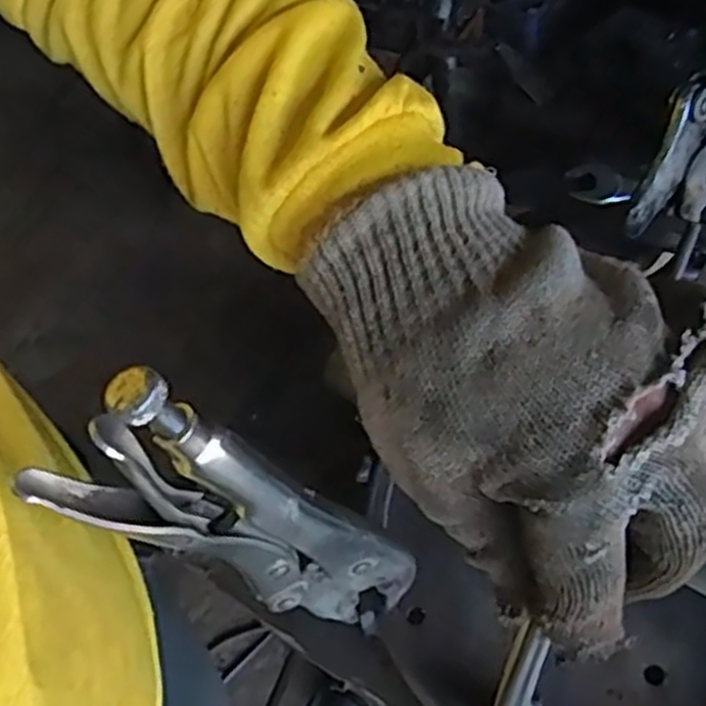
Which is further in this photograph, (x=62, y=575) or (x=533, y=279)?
(x=62, y=575)

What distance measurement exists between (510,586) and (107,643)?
13.2 centimetres

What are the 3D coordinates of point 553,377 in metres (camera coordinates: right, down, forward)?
(0.053, 0.006, 0.212)

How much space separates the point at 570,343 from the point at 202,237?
1.307 meters

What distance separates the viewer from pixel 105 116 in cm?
143.2

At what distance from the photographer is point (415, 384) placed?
0.224 metres

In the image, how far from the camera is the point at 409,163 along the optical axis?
24.0 centimetres

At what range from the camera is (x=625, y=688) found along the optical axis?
325 mm

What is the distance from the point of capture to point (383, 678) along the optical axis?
1.106 feet

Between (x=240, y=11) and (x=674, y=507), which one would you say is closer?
(x=674, y=507)

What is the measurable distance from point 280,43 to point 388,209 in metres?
0.067

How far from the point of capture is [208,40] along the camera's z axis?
0.863ft

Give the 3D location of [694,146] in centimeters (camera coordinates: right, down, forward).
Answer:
(13.8, -8.3, 31.0)

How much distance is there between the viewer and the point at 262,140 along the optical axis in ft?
0.801

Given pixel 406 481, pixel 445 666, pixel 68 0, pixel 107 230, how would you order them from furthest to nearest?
pixel 107 230, pixel 445 666, pixel 68 0, pixel 406 481

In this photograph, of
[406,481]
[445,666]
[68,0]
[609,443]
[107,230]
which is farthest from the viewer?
[107,230]

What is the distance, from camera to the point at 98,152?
143.2cm

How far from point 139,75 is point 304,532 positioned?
162mm

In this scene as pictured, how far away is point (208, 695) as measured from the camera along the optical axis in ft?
2.055

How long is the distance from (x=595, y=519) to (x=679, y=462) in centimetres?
2.9

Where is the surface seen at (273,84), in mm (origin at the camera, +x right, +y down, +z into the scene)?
(-24, -82, 244)

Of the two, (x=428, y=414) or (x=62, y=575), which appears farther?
(x=62, y=575)

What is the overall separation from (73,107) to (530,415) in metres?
1.377
